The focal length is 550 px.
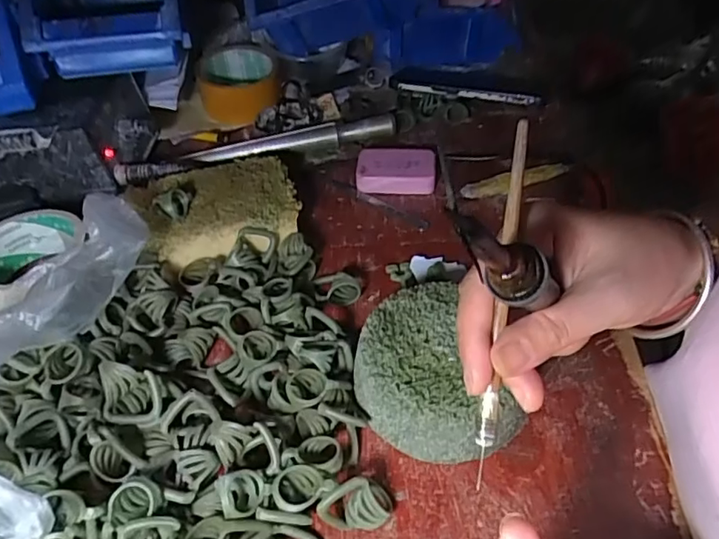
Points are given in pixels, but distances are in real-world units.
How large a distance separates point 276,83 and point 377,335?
38.4 centimetres

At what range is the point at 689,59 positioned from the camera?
7.774ft

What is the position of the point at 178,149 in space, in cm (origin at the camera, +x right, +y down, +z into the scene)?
(-18.8, -12.4, 57.0)

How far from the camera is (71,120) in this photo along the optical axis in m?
0.44

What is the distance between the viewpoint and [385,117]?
55.8 cm

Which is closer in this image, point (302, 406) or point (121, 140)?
point (302, 406)

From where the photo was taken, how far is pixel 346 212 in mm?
493

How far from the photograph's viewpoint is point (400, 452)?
32.8cm

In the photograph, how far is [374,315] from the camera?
348 millimetres

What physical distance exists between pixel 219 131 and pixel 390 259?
9.90 inches

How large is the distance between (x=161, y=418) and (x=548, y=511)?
0.737 feet

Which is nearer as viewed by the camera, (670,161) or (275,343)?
(275,343)

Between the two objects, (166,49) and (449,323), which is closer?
(449,323)

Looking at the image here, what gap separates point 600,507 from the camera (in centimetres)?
30.1

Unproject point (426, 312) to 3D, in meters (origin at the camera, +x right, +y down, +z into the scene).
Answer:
(0.042, 0.027, 0.346)

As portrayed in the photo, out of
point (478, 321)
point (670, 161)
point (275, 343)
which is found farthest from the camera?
point (670, 161)

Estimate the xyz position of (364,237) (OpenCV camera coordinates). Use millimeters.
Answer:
(5, -27, 466)

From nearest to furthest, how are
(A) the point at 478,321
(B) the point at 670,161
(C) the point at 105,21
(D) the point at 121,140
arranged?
(A) the point at 478,321, (C) the point at 105,21, (D) the point at 121,140, (B) the point at 670,161

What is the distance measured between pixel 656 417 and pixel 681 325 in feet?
0.31

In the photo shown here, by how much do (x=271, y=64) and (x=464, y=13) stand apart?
226 mm

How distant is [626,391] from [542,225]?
16.8 cm

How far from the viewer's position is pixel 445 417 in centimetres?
30.0

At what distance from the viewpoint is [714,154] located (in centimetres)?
172.0
